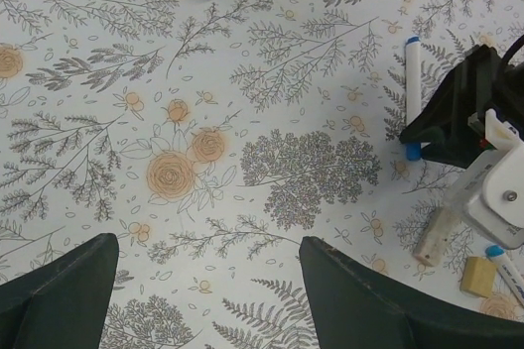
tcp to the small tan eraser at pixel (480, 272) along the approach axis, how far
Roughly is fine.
9cm.
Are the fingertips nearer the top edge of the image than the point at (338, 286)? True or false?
True.
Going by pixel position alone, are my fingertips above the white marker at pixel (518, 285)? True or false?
True.
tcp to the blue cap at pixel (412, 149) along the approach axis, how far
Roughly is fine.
18cm.
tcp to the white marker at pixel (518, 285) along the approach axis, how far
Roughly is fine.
8cm.
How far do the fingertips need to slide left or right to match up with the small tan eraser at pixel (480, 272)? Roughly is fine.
24cm to the right.
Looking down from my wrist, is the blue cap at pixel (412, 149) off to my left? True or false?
False.
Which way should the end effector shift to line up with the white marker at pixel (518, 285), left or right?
Right.
